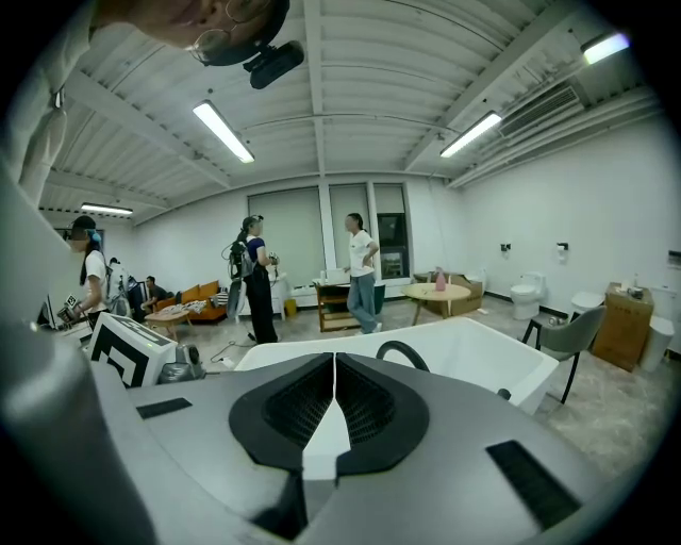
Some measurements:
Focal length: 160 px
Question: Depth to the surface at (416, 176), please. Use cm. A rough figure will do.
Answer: About 300 cm.

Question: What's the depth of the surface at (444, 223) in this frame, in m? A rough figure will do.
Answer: About 3.10 m.

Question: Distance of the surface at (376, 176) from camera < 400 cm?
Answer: Yes.

